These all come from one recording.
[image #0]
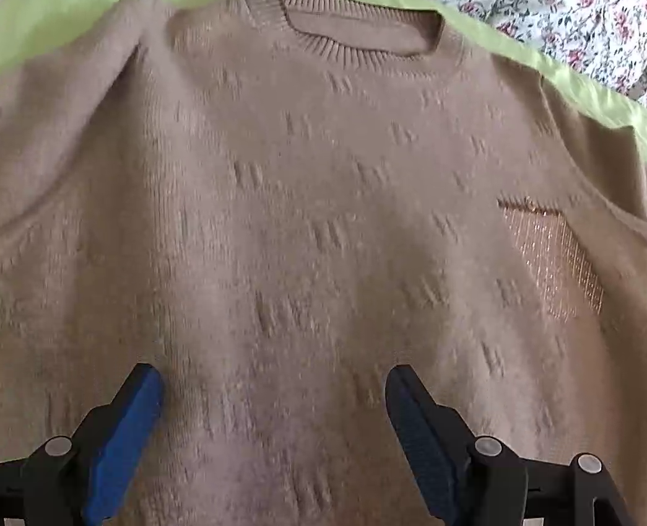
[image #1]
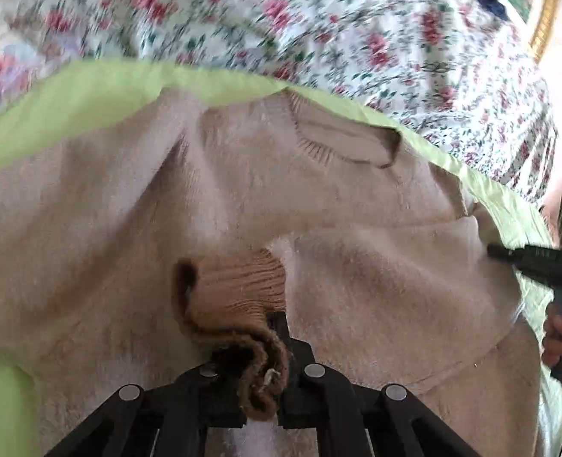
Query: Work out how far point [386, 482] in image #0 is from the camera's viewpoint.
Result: About 0.129 m
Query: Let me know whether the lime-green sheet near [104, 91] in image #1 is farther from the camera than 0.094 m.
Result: Yes
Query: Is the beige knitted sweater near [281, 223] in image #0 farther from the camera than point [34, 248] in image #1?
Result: Yes
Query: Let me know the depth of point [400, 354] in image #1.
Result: About 0.138 m
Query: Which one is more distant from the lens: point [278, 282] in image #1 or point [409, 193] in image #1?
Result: Point [409, 193] in image #1
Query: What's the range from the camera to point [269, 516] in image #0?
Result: About 0.114 m
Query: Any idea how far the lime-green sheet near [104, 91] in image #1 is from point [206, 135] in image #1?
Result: About 0.122 m
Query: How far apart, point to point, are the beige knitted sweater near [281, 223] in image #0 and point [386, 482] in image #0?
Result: About 0.116 m
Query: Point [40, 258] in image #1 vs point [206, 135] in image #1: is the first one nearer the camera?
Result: Yes
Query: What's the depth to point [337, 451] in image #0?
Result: About 0.133 m
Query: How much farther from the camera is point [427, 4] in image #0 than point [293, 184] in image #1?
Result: 0.136 m
